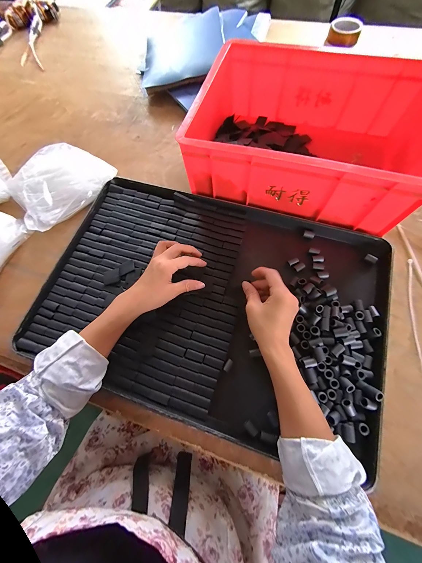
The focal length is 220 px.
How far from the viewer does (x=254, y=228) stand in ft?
1.418

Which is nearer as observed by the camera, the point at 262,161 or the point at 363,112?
the point at 262,161

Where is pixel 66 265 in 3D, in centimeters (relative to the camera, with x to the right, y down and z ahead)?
(-28.0, -3.2, 43.6)

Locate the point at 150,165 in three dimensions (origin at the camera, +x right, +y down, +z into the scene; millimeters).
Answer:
(-147, -279, 540)

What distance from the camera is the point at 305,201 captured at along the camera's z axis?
1.313 ft

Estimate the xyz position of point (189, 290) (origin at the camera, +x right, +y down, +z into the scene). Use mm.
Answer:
(-36, 15, 375)

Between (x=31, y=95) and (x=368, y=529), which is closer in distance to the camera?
(x=368, y=529)

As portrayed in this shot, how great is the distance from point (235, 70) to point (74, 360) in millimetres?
623

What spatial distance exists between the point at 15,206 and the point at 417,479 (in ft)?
2.941

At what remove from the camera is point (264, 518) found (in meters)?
0.372

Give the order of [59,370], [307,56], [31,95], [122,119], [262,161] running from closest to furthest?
[59,370]
[262,161]
[307,56]
[122,119]
[31,95]

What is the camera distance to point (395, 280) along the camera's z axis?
15.67 inches

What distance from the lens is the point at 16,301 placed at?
1.428ft

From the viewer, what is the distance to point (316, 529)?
9.26 inches

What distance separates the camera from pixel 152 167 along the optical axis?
1.766 ft

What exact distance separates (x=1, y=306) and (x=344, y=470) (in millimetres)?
600

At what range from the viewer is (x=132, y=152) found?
1.867ft

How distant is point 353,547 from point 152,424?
27.4cm

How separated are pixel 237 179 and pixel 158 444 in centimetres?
51.6

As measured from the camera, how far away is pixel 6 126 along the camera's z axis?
2.113 ft

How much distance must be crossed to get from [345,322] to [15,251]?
652mm

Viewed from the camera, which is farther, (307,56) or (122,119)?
(122,119)

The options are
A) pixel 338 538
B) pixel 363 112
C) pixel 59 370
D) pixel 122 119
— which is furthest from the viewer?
pixel 122 119
